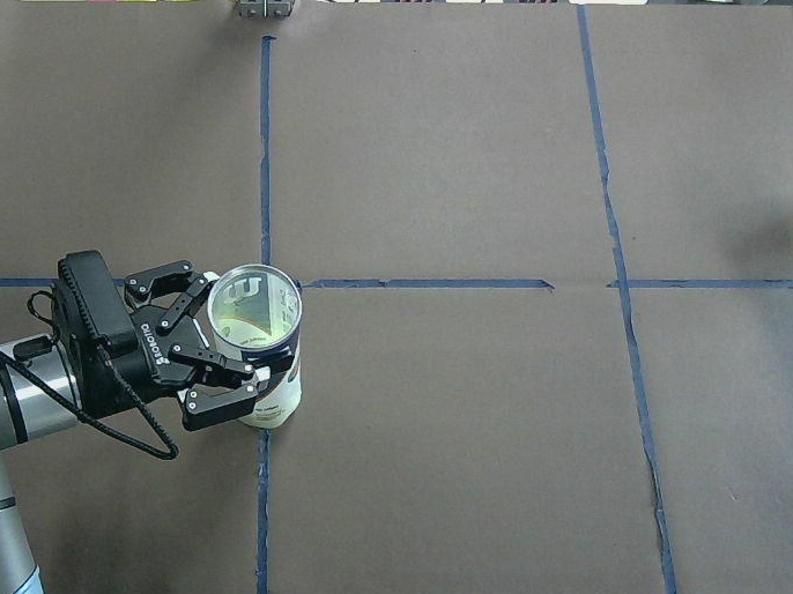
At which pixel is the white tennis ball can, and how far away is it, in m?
(257, 311), 0.740 m
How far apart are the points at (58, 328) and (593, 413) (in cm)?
55.9
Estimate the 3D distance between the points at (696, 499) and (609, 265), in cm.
27.0
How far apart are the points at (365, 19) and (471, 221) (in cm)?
31.5
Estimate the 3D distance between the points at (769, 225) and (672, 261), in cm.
13.5
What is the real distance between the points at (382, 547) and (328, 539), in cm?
5.3
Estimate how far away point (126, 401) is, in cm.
61.6
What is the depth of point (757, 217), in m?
0.934
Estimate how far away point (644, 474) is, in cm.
82.4
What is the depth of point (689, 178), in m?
0.945
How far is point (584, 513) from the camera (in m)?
0.813
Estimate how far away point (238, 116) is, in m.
0.977
